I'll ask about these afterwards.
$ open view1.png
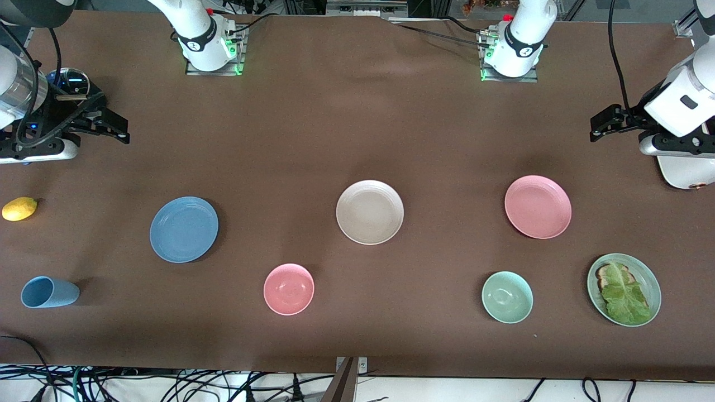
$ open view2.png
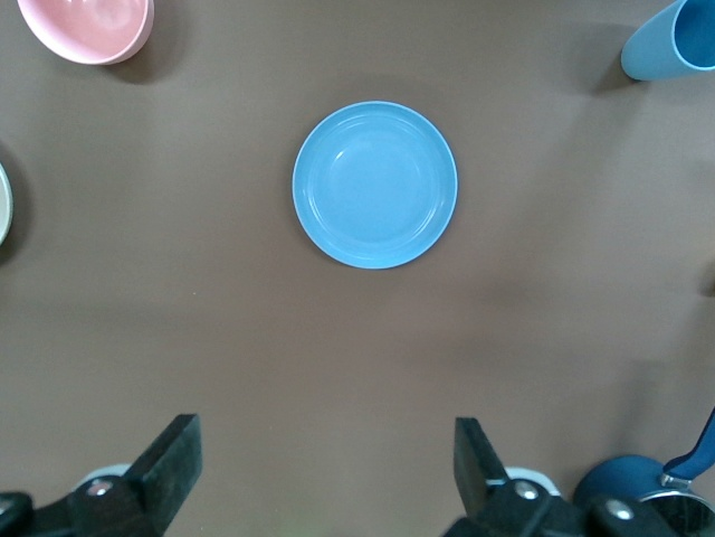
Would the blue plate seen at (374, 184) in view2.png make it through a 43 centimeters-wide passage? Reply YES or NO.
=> YES
